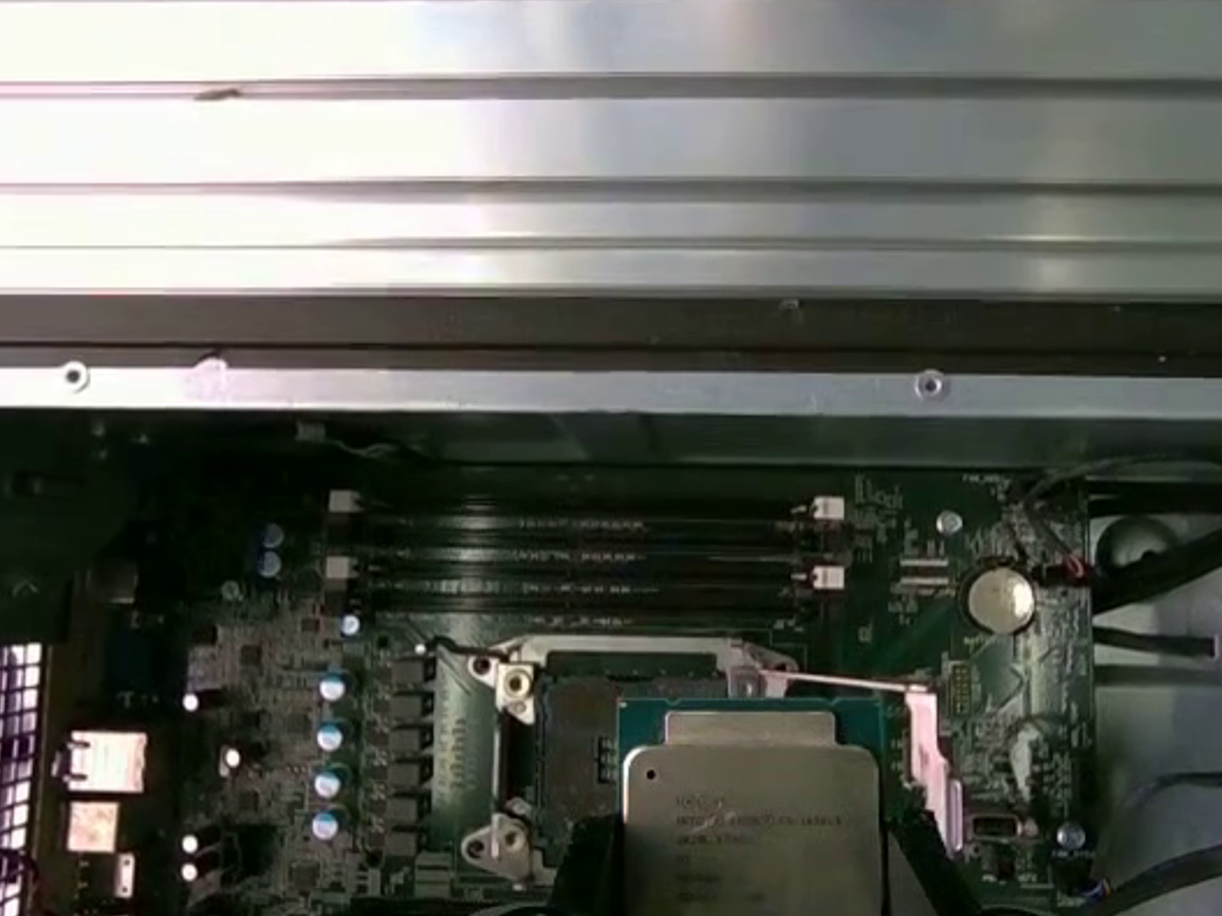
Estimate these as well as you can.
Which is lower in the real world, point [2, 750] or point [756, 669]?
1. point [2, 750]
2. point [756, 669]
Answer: 2. point [756, 669]
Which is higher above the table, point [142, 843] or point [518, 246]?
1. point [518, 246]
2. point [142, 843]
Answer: 2. point [142, 843]
